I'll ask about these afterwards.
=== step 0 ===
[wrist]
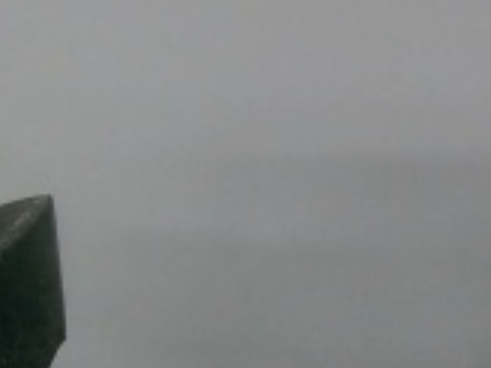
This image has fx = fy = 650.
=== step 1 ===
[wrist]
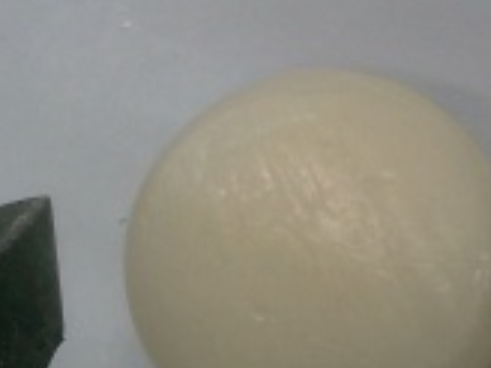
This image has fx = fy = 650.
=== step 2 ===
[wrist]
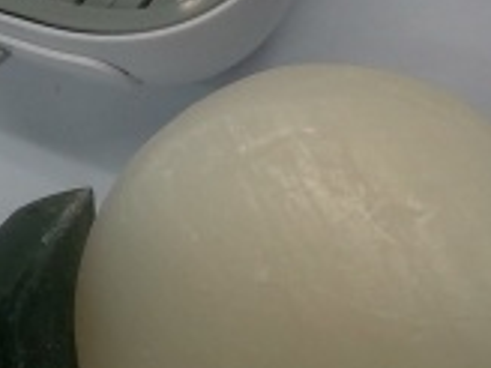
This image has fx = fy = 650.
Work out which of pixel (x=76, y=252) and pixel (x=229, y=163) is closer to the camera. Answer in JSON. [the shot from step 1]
{"answer": "pixel (x=229, y=163)"}
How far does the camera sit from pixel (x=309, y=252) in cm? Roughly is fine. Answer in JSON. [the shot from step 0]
{"answer_cm": 13}
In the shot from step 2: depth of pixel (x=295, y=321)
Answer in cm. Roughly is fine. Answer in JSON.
{"answer_cm": 8}
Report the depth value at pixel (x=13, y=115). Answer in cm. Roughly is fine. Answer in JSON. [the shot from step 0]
{"answer_cm": 17}
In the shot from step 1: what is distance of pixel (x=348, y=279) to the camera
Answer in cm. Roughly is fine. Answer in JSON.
{"answer_cm": 10}
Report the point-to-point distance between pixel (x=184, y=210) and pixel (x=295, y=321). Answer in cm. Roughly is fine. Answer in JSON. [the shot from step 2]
{"answer_cm": 2}
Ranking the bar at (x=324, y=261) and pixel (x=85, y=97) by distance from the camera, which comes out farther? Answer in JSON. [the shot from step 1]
{"answer": "pixel (x=85, y=97)"}
